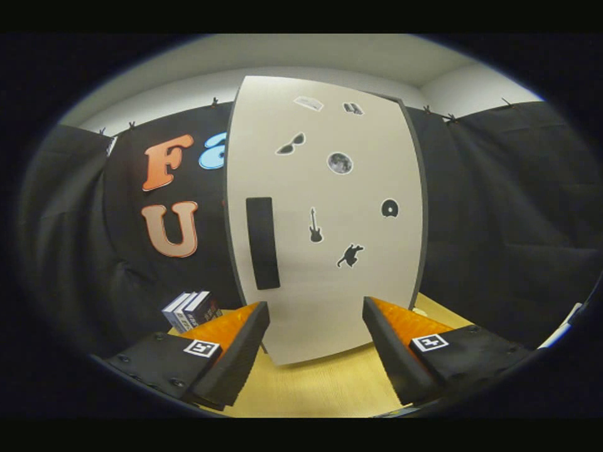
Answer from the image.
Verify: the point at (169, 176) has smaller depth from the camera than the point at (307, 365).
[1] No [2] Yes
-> 1
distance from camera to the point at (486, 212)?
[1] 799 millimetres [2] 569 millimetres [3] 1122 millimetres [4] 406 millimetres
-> 1
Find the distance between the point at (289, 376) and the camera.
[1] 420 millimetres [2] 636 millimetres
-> 1
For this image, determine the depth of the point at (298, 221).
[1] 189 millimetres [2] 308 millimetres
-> 2
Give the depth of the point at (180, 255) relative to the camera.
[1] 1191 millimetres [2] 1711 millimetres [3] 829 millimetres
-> 3
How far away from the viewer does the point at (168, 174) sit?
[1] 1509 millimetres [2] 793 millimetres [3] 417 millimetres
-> 2
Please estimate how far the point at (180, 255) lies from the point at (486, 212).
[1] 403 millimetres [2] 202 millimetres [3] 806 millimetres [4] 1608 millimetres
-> 4
